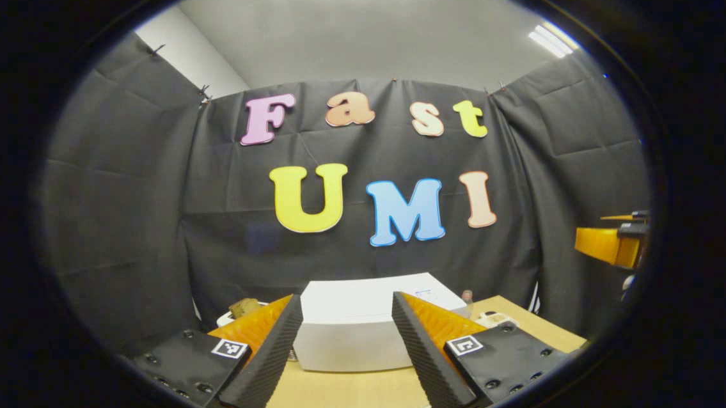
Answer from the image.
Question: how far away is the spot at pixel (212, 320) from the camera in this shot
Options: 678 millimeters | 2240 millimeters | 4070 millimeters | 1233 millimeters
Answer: 678 millimeters

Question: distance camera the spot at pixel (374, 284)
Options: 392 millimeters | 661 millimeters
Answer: 661 millimeters

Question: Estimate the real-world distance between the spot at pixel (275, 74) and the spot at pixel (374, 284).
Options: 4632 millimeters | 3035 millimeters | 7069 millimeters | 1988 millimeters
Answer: 3035 millimeters

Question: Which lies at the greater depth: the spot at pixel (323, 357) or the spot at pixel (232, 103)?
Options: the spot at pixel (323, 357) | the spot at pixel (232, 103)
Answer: the spot at pixel (232, 103)

